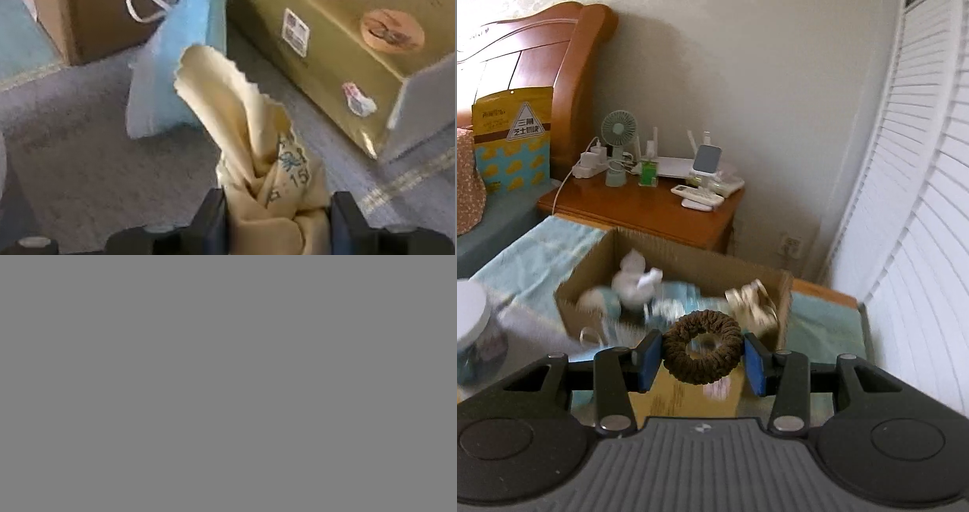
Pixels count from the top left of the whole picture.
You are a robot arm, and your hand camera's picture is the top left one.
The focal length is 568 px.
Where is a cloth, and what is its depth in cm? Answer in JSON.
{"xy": [269, 189], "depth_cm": 13.4}
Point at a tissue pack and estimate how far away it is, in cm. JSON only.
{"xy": [364, 15], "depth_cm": 25.2}
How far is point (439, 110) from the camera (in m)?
0.266
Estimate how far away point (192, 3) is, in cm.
28.4
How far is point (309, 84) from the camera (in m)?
0.286
